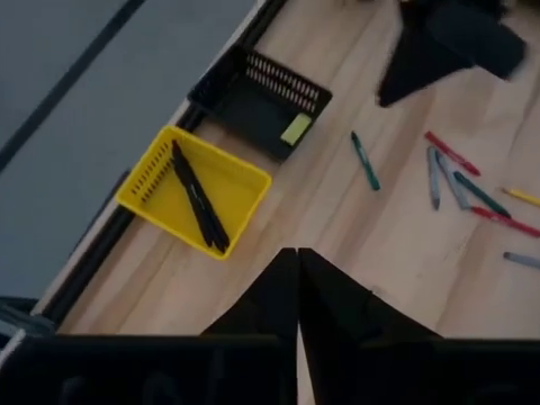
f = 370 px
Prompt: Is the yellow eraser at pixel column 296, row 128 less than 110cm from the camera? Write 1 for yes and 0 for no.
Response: 1

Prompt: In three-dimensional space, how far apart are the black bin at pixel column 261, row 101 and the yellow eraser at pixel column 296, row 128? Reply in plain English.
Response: Estimated: 6.9cm.

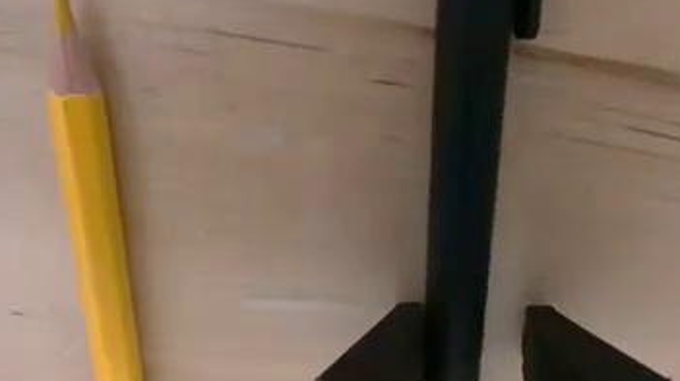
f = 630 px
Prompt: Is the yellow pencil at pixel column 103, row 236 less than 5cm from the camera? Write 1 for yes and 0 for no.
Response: 0

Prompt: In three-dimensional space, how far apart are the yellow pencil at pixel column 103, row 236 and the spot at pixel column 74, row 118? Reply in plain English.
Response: Estimated: 1.8cm.

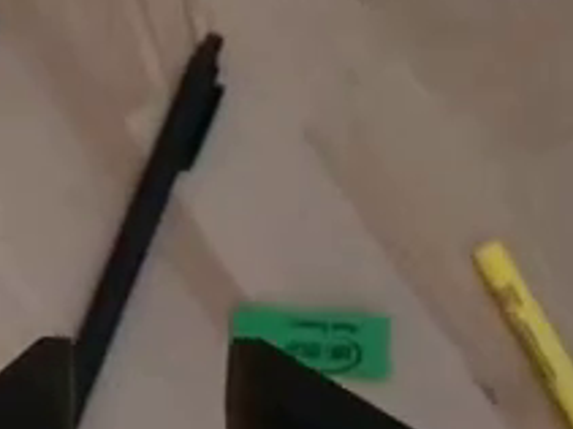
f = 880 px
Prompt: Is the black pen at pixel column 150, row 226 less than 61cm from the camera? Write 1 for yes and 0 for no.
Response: 1

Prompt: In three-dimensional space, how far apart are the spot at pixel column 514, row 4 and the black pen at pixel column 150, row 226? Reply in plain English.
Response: Estimated: 15.6cm.

